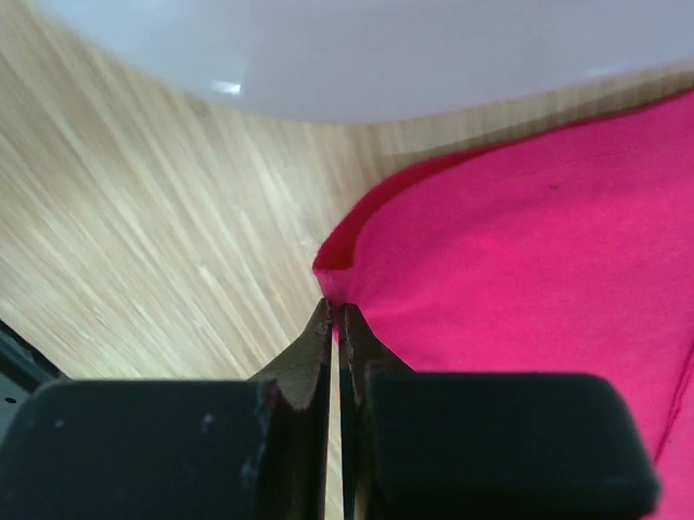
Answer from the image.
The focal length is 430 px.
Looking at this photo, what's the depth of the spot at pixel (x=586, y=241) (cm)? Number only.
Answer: 18.4
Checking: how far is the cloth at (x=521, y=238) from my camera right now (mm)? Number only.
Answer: 184
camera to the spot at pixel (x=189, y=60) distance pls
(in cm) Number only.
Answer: 13.8
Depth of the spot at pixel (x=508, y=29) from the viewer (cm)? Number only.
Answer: 13.2
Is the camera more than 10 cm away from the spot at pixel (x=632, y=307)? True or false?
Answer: true
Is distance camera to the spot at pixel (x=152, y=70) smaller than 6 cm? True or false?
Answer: false
